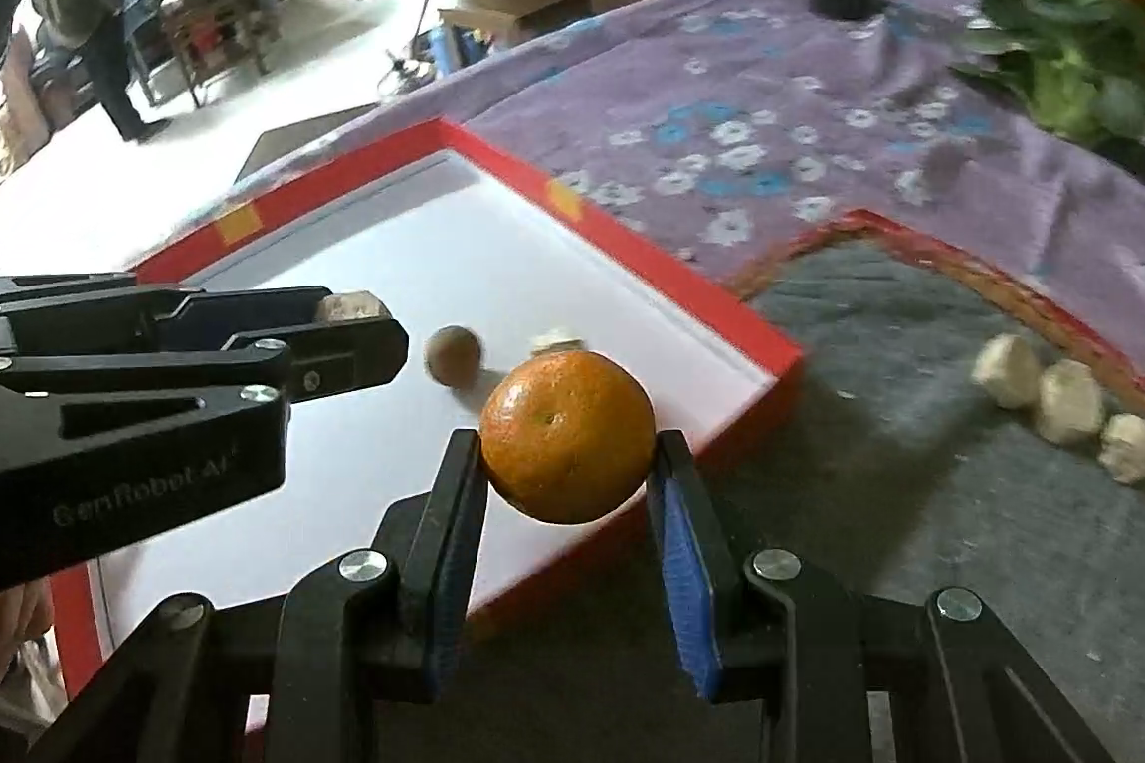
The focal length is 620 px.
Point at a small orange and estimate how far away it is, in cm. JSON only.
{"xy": [569, 424], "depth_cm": 10.6}
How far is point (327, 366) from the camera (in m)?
0.139
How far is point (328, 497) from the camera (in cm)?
19.8
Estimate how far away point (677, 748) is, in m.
0.133
